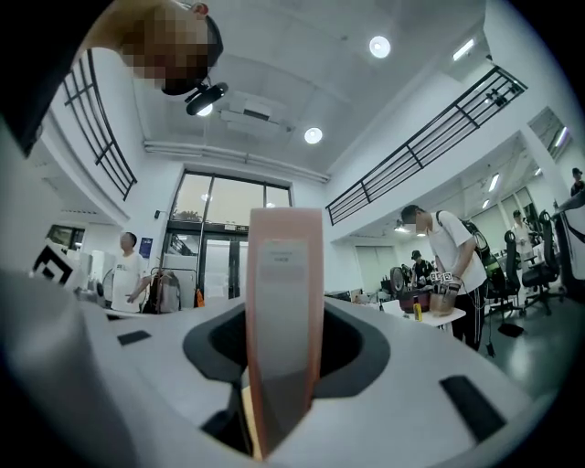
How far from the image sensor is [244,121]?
2.859 m

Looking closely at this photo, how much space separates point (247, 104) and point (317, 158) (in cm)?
327.7

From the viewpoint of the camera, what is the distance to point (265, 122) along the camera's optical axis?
2987 mm

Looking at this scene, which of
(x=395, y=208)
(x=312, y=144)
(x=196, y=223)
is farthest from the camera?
(x=312, y=144)

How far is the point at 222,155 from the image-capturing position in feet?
10.928

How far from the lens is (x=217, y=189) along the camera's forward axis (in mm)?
3555

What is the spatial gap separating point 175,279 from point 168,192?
2058 mm

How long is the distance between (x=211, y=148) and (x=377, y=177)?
4.286 metres

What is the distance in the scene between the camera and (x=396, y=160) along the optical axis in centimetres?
240.0

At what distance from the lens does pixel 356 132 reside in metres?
3.276

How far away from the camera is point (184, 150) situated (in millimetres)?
2851

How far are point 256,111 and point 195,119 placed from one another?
7.109ft

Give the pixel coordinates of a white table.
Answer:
(449, 316)

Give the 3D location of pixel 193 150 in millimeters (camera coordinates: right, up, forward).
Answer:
(-2674, 2168, 2951)

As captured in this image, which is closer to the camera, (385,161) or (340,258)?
(385,161)

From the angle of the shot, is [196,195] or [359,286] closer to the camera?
[196,195]

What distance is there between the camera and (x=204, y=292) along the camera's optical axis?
2.534 meters

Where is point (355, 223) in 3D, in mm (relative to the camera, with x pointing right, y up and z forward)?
(1617, 181, 3374)
